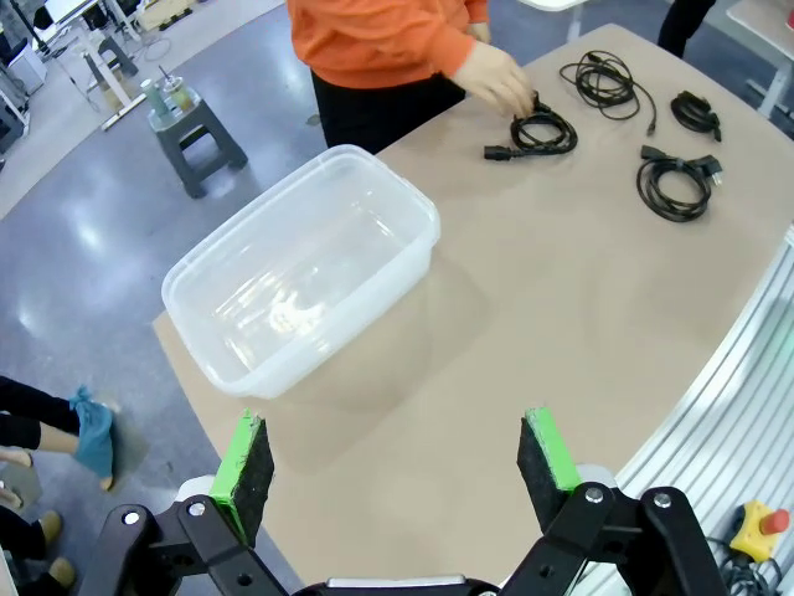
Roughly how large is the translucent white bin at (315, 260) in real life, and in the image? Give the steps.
Actual span ≈ 33.0 cm
Opposite edges: (194, 356), (408, 184)
Span in pixels = √((408 − 194)² + (356 − 184)²) = 275 px
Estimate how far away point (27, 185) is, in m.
2.419
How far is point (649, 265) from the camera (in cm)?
57.6
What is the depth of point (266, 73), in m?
2.438
